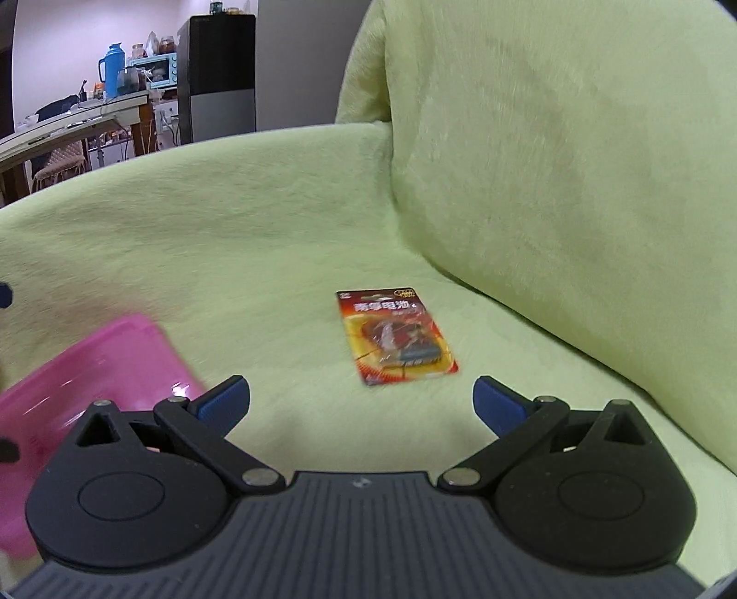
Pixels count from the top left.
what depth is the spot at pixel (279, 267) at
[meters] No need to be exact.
Looks like 0.38 m.
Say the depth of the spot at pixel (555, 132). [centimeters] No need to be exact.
Maybe 23 cm.
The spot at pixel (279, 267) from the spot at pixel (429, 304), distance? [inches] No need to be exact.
Roughly 7 in.
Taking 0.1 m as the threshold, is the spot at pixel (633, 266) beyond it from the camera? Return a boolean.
true
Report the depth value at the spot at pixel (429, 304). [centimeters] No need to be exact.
The spot at pixel (429, 304) sits about 35 cm away.
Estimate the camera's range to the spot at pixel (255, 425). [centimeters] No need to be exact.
That's 22 cm.
